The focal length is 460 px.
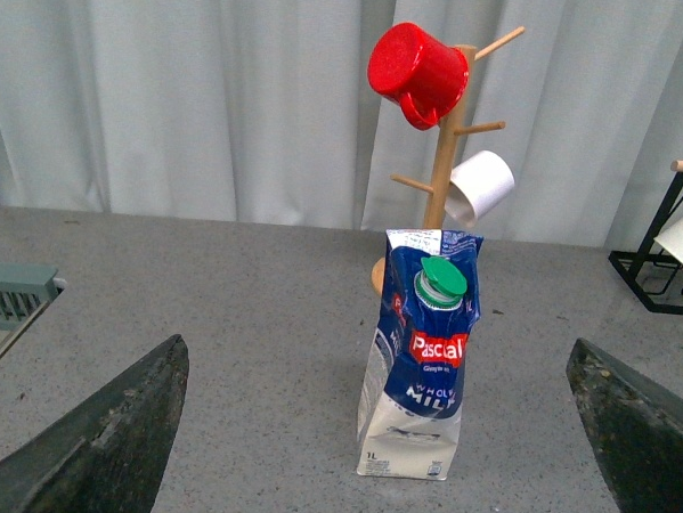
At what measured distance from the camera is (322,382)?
0.45 meters

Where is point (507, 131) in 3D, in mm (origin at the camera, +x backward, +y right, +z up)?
(-622, 224, 168)

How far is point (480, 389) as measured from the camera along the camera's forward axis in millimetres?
458

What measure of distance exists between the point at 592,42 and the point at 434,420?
1.718ft

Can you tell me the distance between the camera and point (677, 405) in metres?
0.08

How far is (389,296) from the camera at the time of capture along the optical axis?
32.0cm

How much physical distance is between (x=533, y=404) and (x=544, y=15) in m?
0.45

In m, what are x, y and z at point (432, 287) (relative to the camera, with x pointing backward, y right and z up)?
(-0.278, 0.055, -0.019)

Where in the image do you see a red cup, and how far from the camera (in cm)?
(419,70), 39.9 cm

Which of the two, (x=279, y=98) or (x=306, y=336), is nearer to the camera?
(x=306, y=336)

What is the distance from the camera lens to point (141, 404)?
0.08 meters

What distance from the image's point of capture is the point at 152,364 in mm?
84

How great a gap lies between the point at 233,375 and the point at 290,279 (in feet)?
0.58

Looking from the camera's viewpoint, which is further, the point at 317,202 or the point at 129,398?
the point at 317,202

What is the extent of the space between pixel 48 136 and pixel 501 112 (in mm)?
639

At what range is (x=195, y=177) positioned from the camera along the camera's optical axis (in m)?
0.68

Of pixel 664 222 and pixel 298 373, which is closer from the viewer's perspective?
pixel 298 373

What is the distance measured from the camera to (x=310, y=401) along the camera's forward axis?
42.9 centimetres
